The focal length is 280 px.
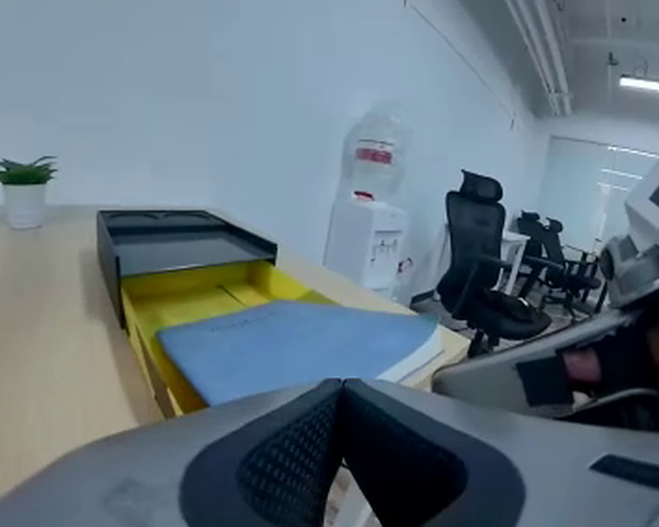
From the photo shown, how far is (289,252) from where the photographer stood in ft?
2.05

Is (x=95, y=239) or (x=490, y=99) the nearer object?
(x=95, y=239)

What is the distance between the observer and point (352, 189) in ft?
4.39

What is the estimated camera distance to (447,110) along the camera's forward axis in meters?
1.84

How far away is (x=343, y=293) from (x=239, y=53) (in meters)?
0.98

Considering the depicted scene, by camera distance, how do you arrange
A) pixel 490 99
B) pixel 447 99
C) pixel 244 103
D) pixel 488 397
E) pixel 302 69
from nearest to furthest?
pixel 488 397
pixel 244 103
pixel 302 69
pixel 447 99
pixel 490 99

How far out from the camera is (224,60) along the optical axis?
83.4cm

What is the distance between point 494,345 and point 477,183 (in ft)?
3.05

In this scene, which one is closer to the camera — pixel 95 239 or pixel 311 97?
pixel 95 239

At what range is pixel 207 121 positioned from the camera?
88.7cm

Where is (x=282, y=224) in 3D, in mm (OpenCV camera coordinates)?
(-215, -176, 1252)

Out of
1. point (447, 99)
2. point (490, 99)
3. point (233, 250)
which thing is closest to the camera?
point (233, 250)

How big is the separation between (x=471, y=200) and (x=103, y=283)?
166.8 cm

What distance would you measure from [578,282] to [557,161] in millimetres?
2105

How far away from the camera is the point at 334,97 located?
1.19 m

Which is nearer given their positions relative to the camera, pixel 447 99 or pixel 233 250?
pixel 233 250

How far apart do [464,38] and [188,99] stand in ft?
7.17

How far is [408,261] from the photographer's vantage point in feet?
5.46

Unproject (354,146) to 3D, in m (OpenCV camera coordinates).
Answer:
(0.123, -0.577, 1.305)

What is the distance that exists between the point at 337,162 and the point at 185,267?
1.19 m

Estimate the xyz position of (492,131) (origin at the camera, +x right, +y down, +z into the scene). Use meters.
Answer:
(1.682, -1.349, 2.463)

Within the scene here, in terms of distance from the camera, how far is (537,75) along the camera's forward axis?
3.15m

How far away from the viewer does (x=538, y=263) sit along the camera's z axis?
138.5 cm
